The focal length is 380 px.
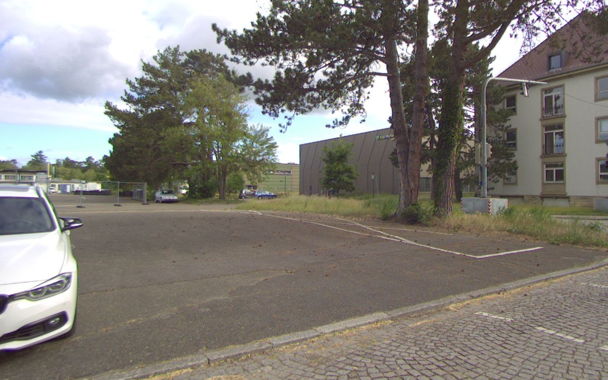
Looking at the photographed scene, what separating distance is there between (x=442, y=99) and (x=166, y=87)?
38.4 meters

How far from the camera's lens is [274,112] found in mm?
17792

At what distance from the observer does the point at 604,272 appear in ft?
24.0

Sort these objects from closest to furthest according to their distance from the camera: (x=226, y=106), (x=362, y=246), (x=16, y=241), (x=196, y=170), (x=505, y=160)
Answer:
(x=16, y=241)
(x=362, y=246)
(x=505, y=160)
(x=226, y=106)
(x=196, y=170)

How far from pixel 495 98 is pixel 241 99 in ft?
83.6

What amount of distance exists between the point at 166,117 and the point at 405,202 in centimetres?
3578

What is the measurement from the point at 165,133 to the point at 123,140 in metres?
4.92

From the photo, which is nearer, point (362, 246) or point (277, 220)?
point (362, 246)

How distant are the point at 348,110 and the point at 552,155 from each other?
26.7 metres

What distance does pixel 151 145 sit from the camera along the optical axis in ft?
155

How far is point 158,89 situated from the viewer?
45865 mm

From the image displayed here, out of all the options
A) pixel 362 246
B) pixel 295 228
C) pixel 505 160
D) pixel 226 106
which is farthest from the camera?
pixel 226 106

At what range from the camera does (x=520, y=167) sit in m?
39.2

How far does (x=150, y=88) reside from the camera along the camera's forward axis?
45.7 m

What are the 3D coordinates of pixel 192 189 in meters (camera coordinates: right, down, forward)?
(-12.34, -0.04, 42.79)

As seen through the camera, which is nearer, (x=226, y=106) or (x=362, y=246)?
(x=362, y=246)

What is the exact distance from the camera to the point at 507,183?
4040 cm

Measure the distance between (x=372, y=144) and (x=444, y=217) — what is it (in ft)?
149

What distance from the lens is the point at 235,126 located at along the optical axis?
140 ft

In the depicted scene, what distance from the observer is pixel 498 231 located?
38.6 ft

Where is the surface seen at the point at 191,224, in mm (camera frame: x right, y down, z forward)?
(-3620, 1050, 12438)

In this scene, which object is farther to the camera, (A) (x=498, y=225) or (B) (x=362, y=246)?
(A) (x=498, y=225)

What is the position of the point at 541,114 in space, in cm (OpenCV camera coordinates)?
(2315, -706, 3720)
